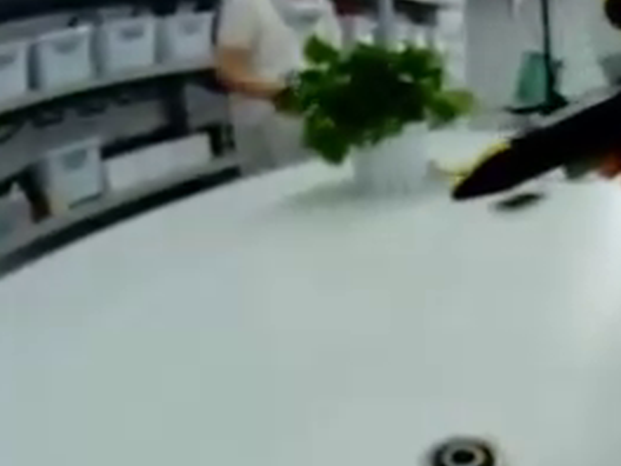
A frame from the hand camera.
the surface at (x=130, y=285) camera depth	66cm
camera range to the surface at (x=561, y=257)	50cm
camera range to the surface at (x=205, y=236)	84cm
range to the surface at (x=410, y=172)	92cm
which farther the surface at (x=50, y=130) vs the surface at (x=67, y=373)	The surface at (x=50, y=130)
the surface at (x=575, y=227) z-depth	60cm
